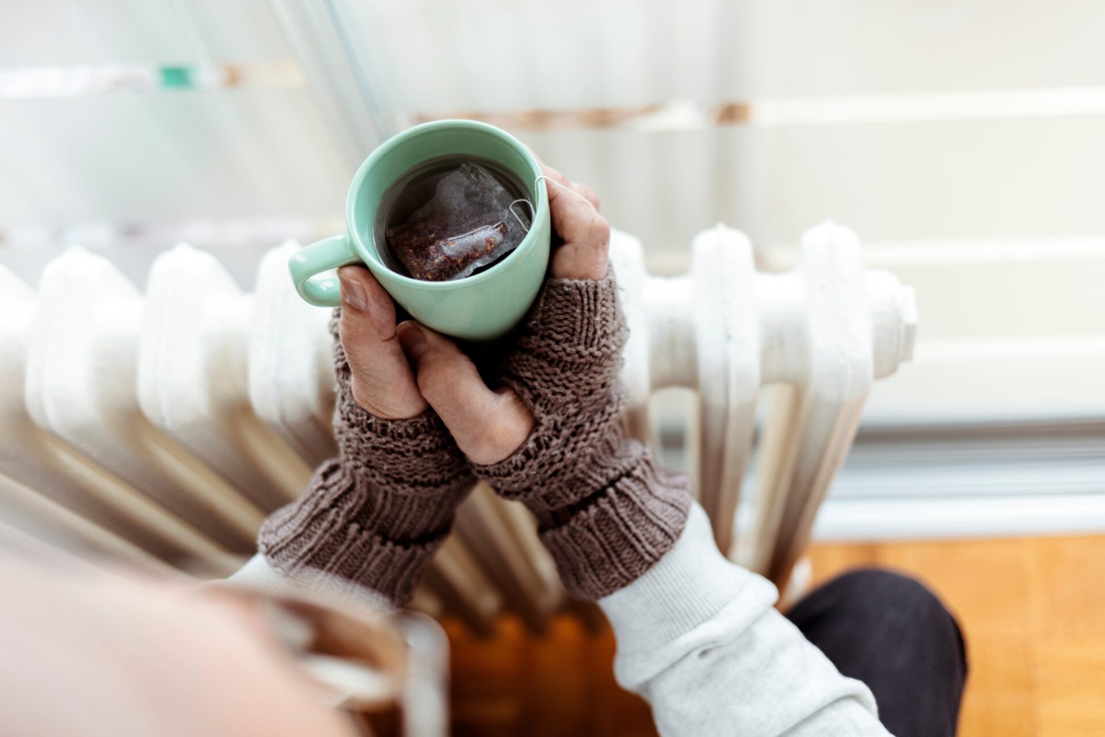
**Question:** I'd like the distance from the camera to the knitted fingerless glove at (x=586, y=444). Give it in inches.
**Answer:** 18.9 in

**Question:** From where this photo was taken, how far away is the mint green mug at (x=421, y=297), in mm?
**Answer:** 385 mm

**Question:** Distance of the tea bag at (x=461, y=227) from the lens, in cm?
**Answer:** 40.2 cm

